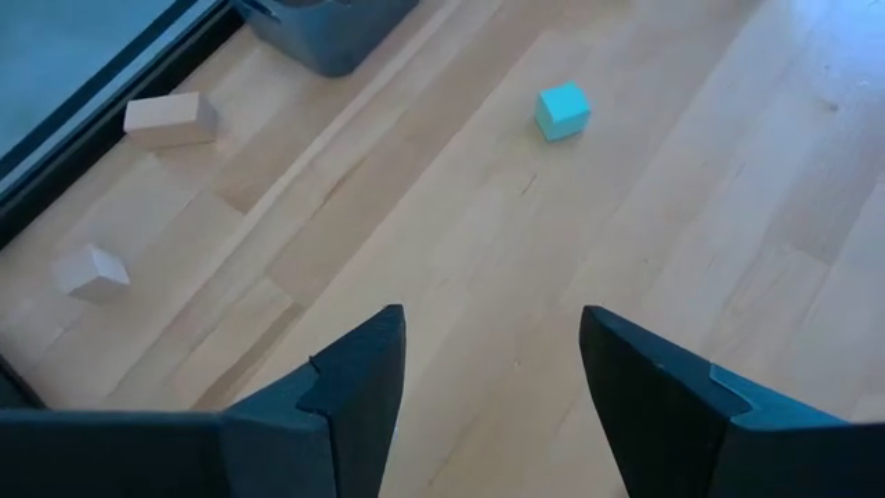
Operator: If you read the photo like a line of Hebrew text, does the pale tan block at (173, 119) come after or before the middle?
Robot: after
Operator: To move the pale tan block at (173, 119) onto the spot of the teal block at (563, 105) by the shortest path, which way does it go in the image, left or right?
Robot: right
